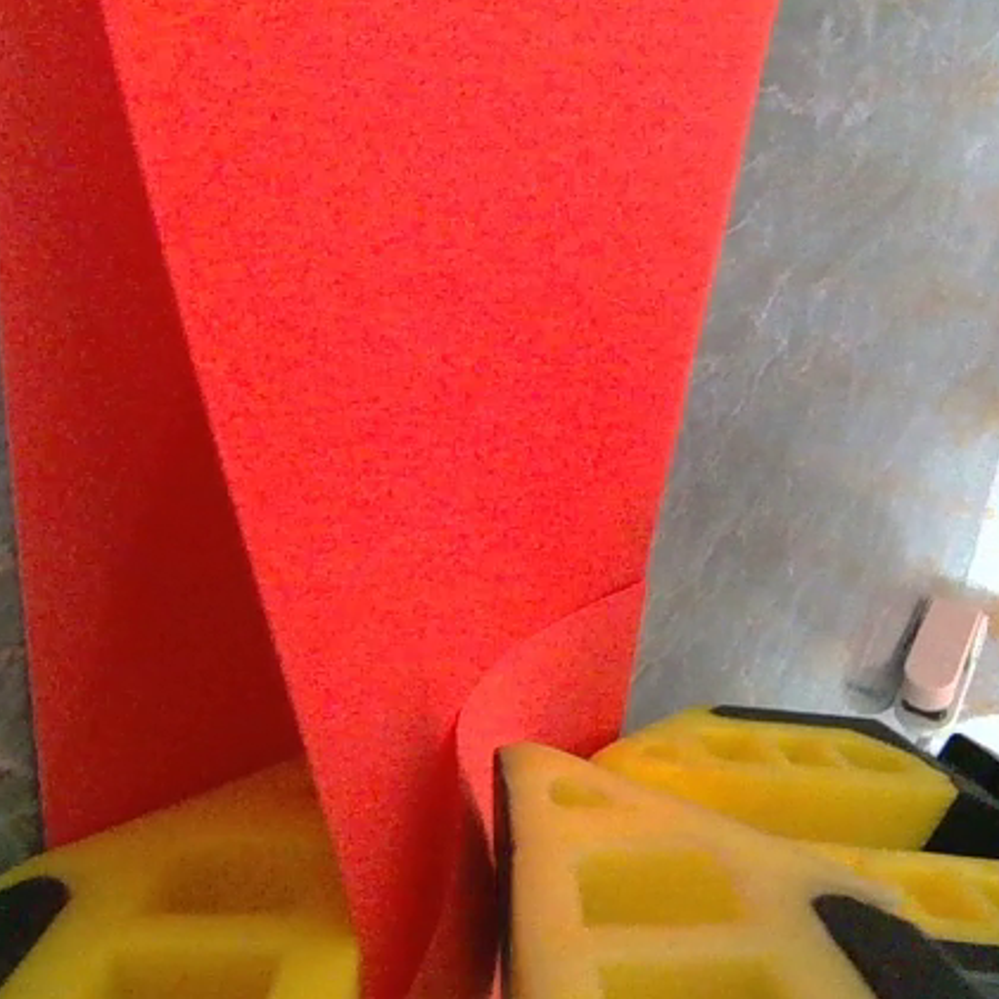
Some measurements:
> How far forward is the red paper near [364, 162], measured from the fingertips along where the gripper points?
Roughly 0.5 centimeters.
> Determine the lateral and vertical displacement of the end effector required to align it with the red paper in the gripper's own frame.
0.7 centimeters to the left and 6.1 centimeters up, roughly.
